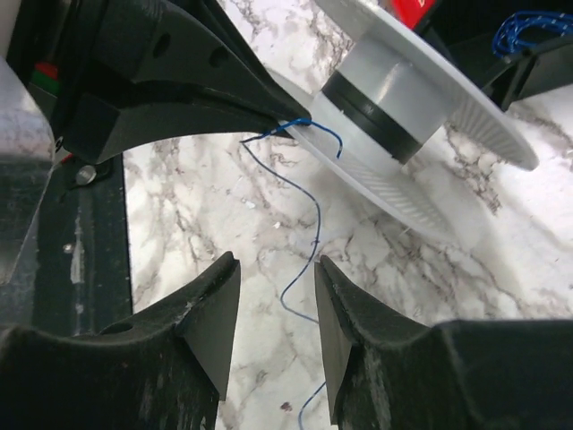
> depth from camera for pixel 466,83
(A) 5.7 inches
(B) 4.0 inches
(C) 8.3 inches
A
> Judge whether pixel 349,322 lies more than 1 inch away from the camera.
(A) Yes
(B) No
A
> I want to know how far pixel 372,143 is from the camera.
(A) 4.3 inches
(B) 16.6 inches
(C) 8.4 inches
C
> How far away from the viewer does pixel 331,43 sit?
(A) 4.7 inches
(B) 18.1 inches
(C) 35.3 inches
(D) 9.3 inches
B
